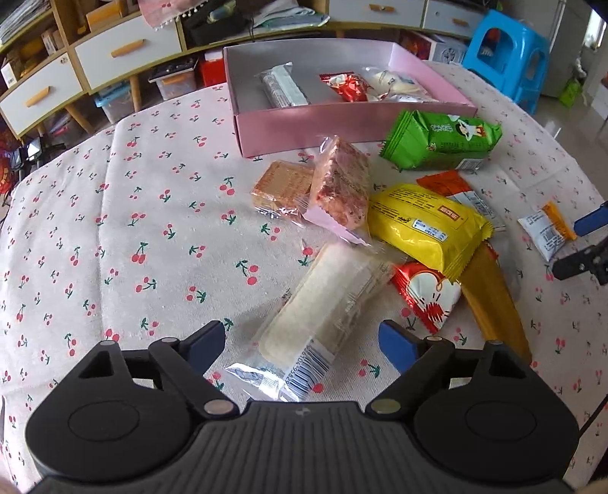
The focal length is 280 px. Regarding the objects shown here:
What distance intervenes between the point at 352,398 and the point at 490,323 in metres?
0.094

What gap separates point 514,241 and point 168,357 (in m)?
0.255

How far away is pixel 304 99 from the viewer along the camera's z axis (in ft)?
0.718

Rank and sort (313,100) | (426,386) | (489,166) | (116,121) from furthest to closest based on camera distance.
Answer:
1. (116,121)
2. (313,100)
3. (489,166)
4. (426,386)

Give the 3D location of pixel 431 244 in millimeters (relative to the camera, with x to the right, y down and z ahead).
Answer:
(72, -8, 145)

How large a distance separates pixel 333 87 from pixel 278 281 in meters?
0.229

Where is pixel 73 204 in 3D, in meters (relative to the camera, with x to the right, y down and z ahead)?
(-0.227, -0.054, 0.211)

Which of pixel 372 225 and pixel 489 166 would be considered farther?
pixel 489 166

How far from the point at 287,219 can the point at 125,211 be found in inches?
5.51

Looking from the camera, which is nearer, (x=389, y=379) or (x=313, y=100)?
(x=389, y=379)

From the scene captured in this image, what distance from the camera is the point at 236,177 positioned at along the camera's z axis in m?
0.215

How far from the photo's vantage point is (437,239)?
0.144m

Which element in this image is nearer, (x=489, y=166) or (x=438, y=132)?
(x=438, y=132)

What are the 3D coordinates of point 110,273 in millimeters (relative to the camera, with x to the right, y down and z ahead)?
(-142, 11, 176)

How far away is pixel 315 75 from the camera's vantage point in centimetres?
31.1

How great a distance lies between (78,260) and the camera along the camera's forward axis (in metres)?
0.181

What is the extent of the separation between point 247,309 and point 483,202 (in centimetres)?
20.3

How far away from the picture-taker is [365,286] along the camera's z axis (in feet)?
0.508

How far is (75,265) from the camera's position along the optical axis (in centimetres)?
17.9

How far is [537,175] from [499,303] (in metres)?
0.221

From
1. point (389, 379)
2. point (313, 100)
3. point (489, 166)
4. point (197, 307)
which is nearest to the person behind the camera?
point (389, 379)

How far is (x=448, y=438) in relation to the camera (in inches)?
1.77

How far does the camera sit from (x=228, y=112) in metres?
0.264
